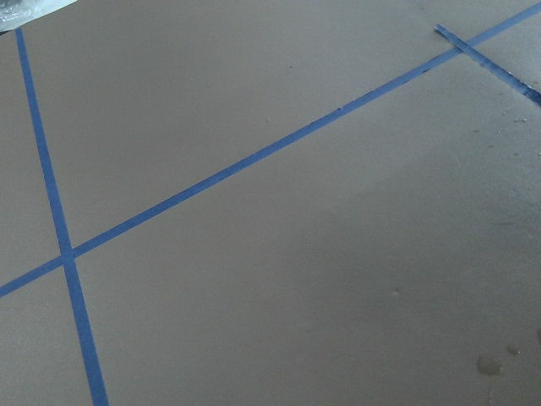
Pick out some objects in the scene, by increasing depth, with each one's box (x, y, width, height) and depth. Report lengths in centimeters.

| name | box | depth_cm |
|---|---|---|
| blue tape strip | [15, 29, 93, 377] | 27.2 |
| blue tape strip | [0, 257, 63, 41] | 32.8 |
| blue tape strip | [435, 25, 106, 81] | 33.5 |

